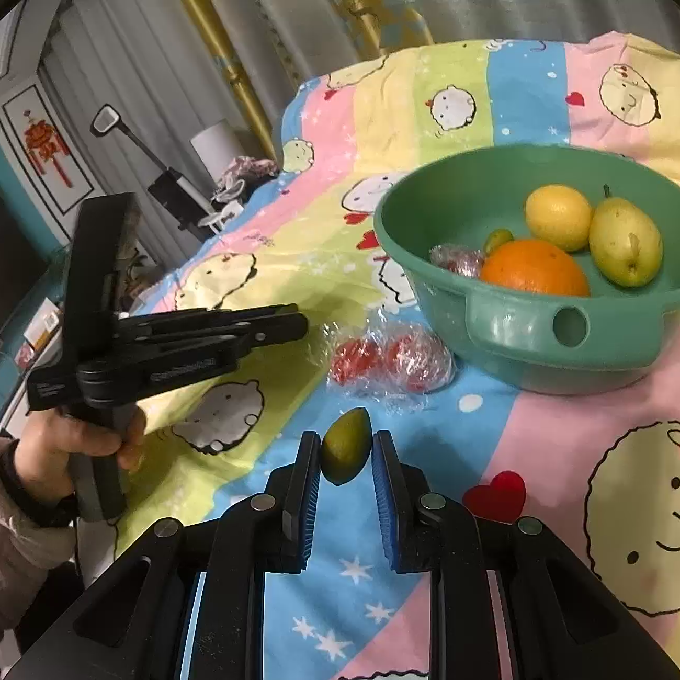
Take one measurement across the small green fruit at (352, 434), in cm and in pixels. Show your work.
Real size ≈ 3.2 cm
Edge pixels: (329, 481), (365, 409)
Size in pixels = √((365 - 329)² + (481 - 409)²) = 80 px
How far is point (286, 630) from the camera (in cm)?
10.7
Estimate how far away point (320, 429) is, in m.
0.185
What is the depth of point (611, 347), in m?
0.072
